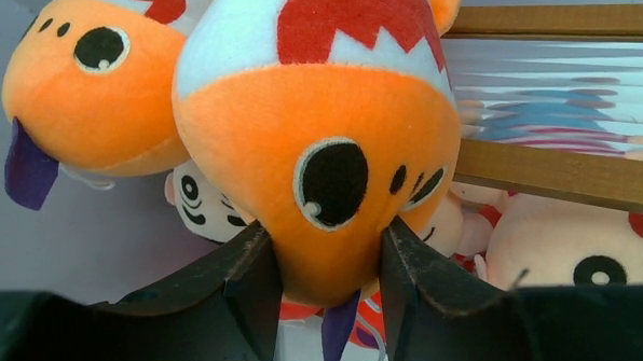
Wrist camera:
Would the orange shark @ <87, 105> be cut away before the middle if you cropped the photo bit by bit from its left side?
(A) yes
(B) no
A
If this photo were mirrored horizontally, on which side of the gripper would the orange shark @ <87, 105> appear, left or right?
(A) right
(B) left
A
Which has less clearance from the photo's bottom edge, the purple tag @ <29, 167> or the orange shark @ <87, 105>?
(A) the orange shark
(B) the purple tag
B
